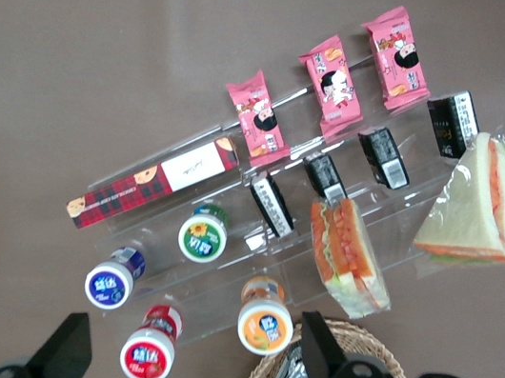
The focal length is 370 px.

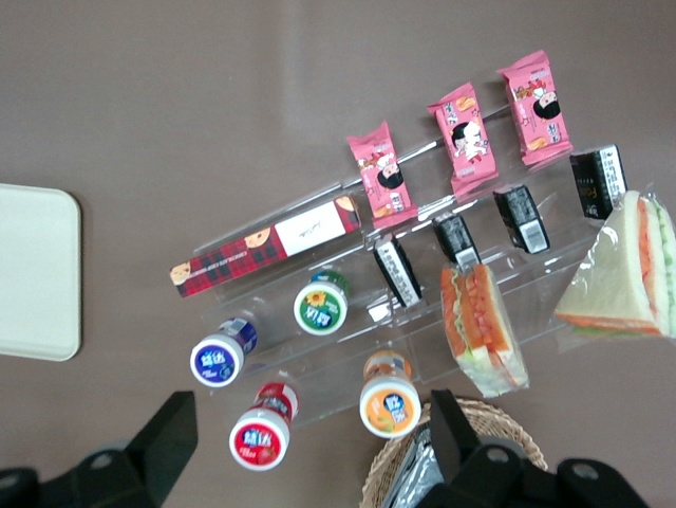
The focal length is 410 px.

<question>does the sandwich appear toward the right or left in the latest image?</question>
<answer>right</answer>
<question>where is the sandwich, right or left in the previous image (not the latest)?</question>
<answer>right</answer>
